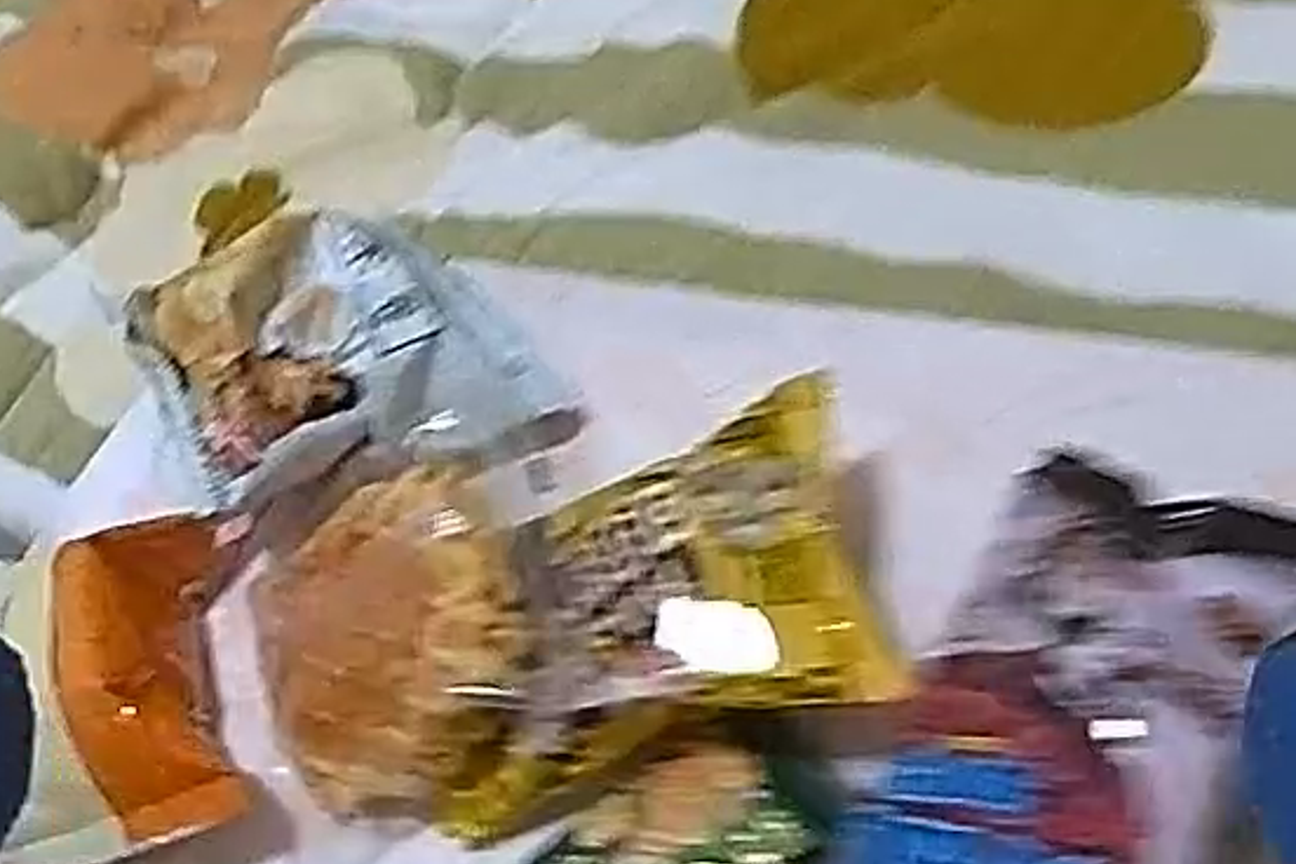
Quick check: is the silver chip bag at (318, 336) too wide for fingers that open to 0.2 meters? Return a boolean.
false

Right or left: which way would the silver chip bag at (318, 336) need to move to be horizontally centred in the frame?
right

